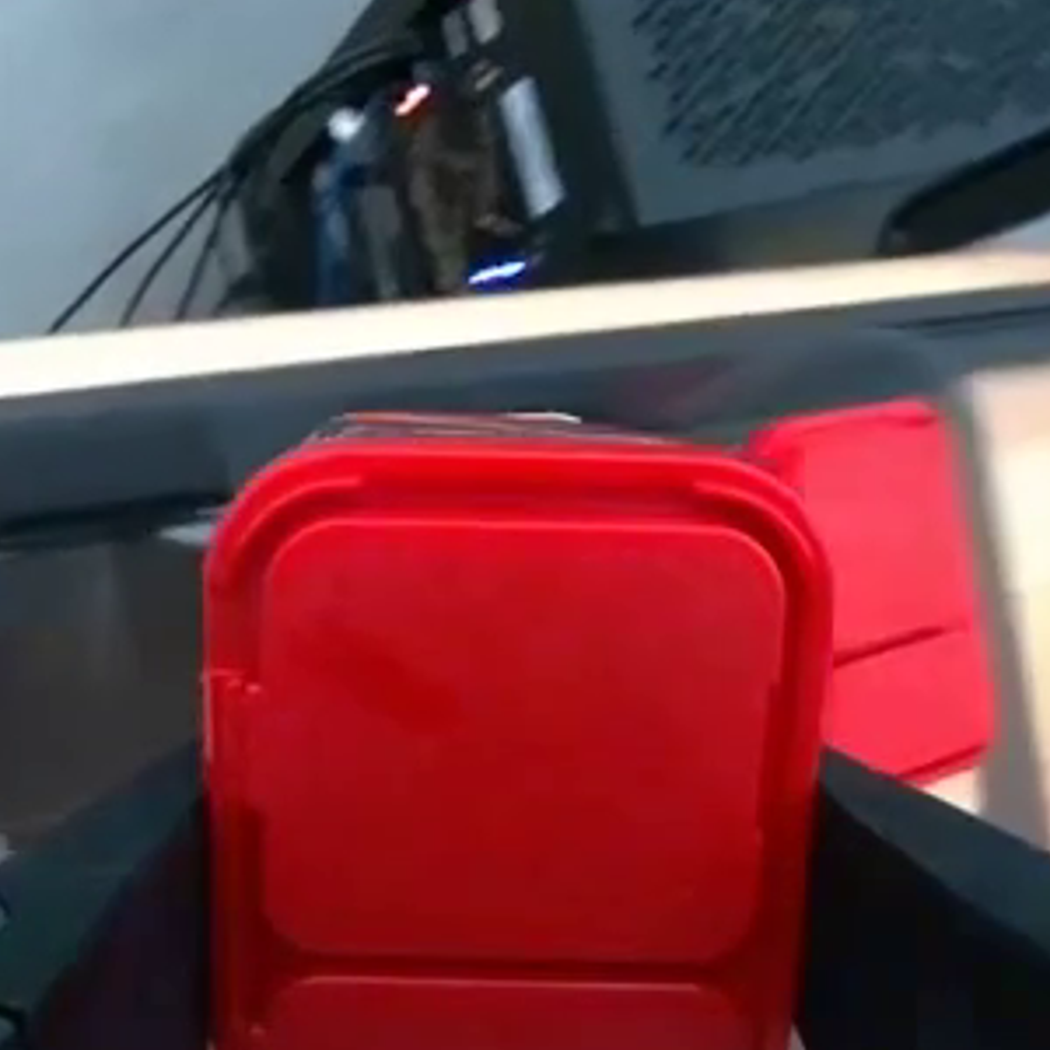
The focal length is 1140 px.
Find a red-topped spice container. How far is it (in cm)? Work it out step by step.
Pixel: (505, 831)
Endpoints: (208, 813), (813, 813)
Size in the image = 813 − 208 = 605 px
Real size ≈ 4.6 cm
Depth = focal length × real size ÷ size in the image = 1140 × 4.6 ÷ 605 = 8.7 cm
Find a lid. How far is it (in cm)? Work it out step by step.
Pixel: (232, 873)
Endpoints: (208, 815), (810, 815)
Size in the image = 810 − 208 = 602 px
Real size ≈ 4.5 cm
Depth = focal length × real size ÷ size in the image = 1140 × 4.5 ÷ 602 = 8.5 cm
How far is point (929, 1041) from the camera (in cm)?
7.1
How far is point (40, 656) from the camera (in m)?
0.214
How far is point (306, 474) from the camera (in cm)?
8.0
